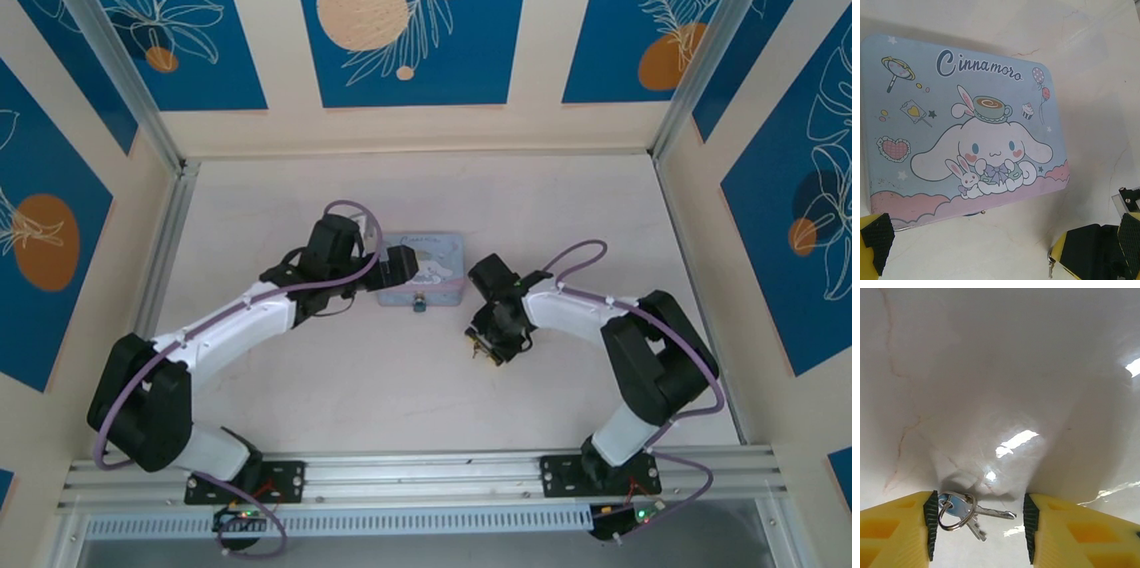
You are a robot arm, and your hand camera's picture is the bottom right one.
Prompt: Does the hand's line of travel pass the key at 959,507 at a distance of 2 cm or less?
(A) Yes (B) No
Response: A

